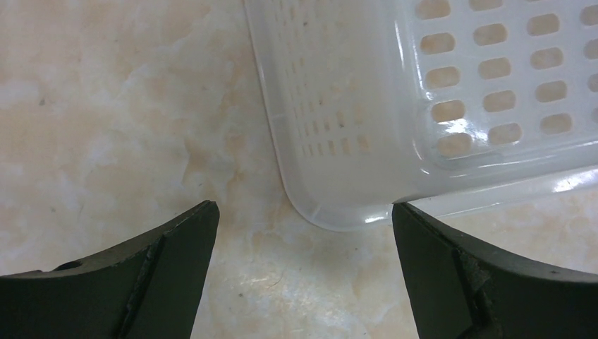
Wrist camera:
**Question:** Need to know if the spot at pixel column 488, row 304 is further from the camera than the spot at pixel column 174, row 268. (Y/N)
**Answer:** N

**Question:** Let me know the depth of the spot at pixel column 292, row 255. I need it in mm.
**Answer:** 191 mm

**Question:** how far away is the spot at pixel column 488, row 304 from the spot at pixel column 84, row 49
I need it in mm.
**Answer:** 225 mm

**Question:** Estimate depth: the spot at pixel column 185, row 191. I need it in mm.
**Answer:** 184 mm

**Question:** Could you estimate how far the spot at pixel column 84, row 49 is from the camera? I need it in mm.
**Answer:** 175 mm

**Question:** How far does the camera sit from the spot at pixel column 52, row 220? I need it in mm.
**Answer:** 182 mm

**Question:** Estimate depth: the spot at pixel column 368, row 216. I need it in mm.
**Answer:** 191 mm

